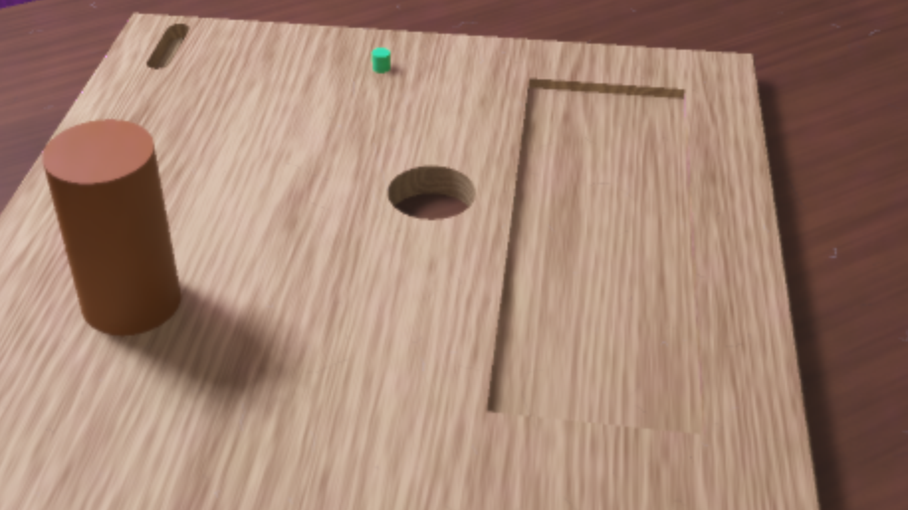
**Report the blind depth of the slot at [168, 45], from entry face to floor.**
6 mm

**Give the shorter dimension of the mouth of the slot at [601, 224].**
49 mm

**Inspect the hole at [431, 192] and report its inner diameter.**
25 mm

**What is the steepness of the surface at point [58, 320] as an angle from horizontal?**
0°

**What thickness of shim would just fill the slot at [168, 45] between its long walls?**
8 mm

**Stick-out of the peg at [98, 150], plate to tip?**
47 mm

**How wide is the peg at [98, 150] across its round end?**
25 mm

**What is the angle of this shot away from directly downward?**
49°

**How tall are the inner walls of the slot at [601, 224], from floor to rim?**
4 mm

